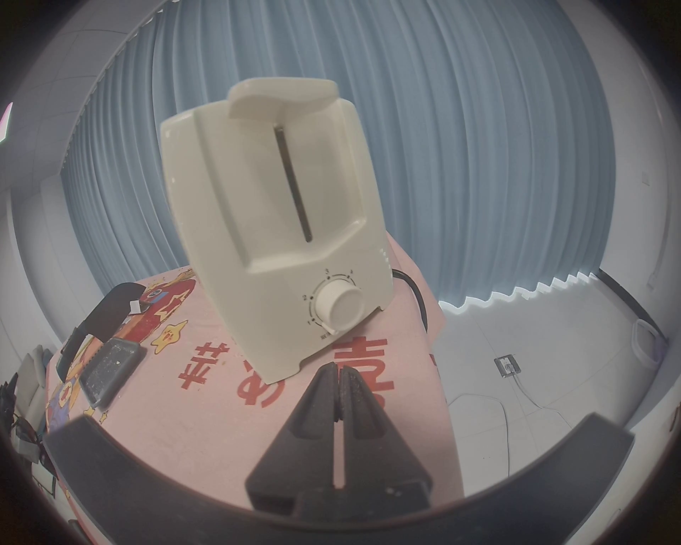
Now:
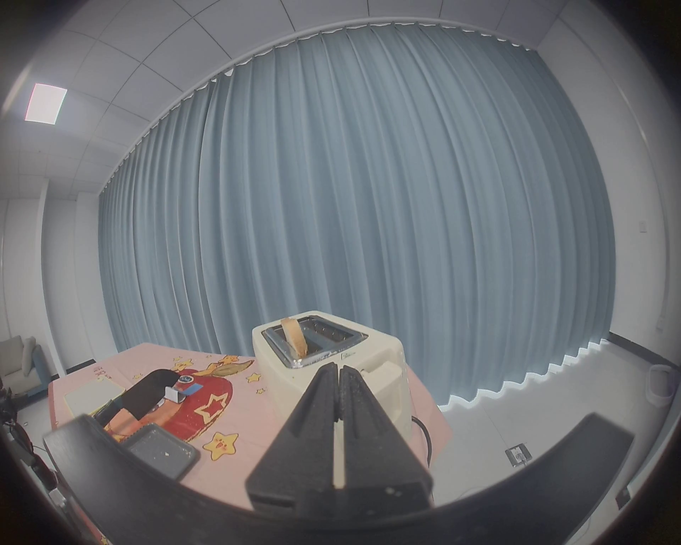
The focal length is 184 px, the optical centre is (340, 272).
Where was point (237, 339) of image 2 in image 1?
hidden
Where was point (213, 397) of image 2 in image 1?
[174, 297]
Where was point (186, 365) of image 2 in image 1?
[158, 283]
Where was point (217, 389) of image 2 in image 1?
[181, 289]
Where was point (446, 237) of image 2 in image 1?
[434, 125]
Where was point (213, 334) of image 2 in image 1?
hidden
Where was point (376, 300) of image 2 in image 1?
hidden
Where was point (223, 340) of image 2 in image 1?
hidden
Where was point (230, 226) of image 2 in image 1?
hidden
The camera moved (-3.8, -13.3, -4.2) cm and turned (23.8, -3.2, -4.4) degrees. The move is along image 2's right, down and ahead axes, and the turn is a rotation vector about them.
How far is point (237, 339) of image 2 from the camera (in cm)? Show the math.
Same point in image 1: hidden, so can't triangulate
Depth ≈ 109.7 cm
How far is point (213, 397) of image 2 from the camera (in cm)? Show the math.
Same point in image 1: (174, 297)
Lens distortion: too large to triangulate
Depth ≈ 30.2 cm
